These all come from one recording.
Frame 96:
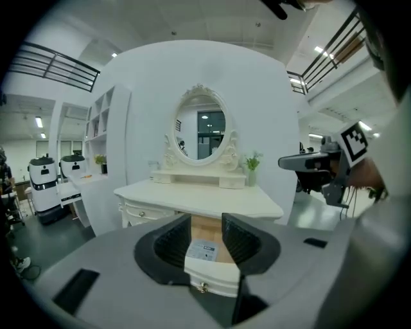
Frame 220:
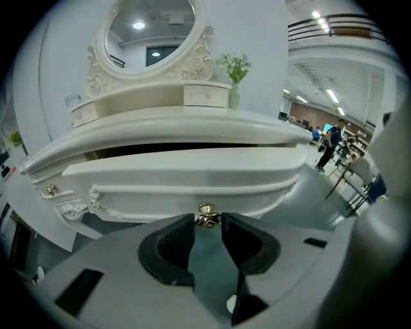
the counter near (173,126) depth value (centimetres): 9.6
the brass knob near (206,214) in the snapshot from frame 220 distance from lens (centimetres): 9.6
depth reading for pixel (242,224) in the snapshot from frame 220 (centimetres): 6.7
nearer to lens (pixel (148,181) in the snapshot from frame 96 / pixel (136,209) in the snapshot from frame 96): pixel (136,209) in the snapshot from frame 96
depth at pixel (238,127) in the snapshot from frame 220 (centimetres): 10.4
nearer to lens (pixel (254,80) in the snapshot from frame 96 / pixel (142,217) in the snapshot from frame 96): pixel (142,217) in the snapshot from frame 96
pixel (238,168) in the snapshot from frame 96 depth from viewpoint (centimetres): 73.2
